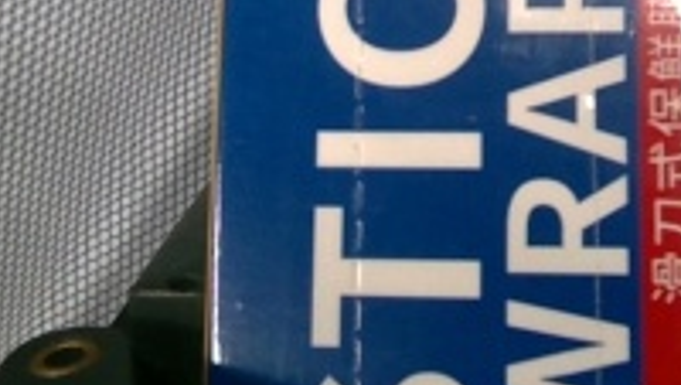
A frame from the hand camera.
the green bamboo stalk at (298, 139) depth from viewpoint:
Not in this picture
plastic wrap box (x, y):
(495, 199)
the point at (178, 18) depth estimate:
25.2 cm
